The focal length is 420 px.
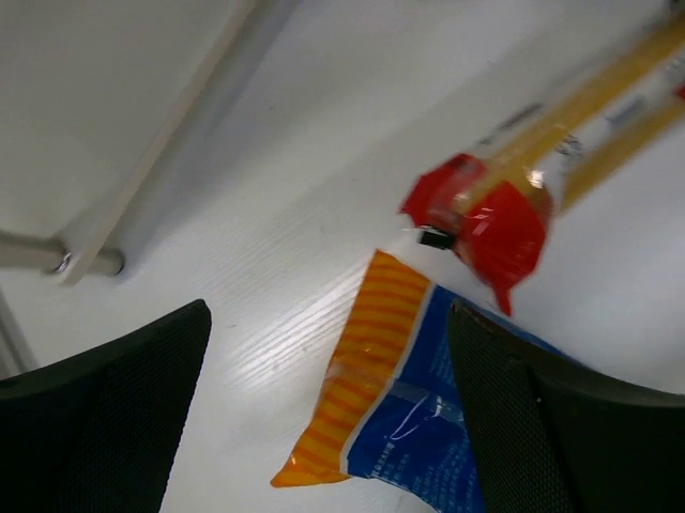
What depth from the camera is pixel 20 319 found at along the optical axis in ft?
1.276

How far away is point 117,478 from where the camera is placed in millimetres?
90

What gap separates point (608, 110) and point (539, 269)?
176mm

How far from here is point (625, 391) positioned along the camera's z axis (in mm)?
72

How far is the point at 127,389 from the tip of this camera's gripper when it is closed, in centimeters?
7.1

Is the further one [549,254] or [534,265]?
[549,254]

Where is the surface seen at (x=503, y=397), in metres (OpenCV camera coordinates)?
(0.036, 0.031, 0.094)

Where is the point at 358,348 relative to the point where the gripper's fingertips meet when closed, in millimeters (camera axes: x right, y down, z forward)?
(17, 45, 145)

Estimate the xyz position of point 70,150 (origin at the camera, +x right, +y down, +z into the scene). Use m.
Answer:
(-0.211, -0.086, 0.323)

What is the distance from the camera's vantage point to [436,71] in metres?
0.361

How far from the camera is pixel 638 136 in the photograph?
0.203m

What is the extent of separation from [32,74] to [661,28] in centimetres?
42.7

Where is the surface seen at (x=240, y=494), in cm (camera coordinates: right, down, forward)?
(-8.5, 19.4, 34.6)

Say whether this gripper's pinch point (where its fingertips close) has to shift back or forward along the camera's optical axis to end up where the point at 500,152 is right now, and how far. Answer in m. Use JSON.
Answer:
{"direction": "forward", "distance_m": 0.038}

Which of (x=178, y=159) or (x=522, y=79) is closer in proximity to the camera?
(x=522, y=79)

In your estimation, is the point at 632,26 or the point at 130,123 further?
the point at 632,26

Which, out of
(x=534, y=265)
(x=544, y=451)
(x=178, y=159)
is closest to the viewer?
(x=544, y=451)

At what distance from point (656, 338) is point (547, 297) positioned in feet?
0.277

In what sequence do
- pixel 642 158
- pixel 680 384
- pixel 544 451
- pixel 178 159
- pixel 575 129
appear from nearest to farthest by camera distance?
pixel 544 451 < pixel 575 129 < pixel 680 384 < pixel 642 158 < pixel 178 159

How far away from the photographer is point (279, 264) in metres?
0.361

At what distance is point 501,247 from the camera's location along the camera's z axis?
189 millimetres

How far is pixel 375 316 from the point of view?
0.306 m

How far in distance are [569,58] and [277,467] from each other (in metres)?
0.418

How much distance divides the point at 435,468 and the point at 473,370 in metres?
0.151

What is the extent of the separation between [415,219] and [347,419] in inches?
5.17

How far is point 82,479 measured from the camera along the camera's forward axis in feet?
0.257

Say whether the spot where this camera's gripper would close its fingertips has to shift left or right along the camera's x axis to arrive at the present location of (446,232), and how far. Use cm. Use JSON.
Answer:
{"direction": "right", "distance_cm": 5.6}
